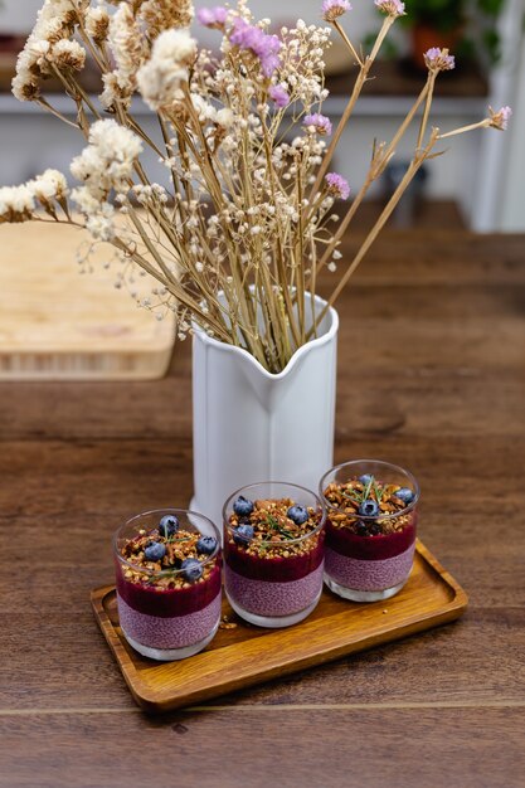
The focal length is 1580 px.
> Give me the width of the white ceramic vase seen at x=261, y=416, please.
123 mm
> I'm curious how long the glass rim seen at x=164, y=512 is.
71 mm
> Please work out how wide the glass jar of chia pudding seen at x=273, y=553 is.
67 mm
